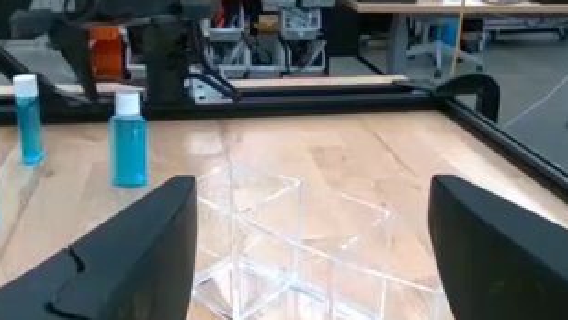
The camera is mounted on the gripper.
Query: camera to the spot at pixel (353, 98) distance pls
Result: Approximately 795 millimetres.
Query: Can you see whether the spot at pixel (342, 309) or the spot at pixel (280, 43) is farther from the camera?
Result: It would be the spot at pixel (280, 43).
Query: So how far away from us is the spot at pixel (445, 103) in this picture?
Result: Its depth is about 802 millimetres.
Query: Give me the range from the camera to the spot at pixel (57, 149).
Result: Around 649 millimetres.
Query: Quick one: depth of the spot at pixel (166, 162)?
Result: 625 millimetres from the camera.
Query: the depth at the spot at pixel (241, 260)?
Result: The camera is 457 millimetres from the spot at pixel (241, 260).
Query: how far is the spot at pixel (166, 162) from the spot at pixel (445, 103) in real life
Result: Best guess: 390 millimetres.
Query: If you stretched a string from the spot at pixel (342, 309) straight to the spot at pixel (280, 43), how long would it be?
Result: Around 2120 millimetres, point to point.
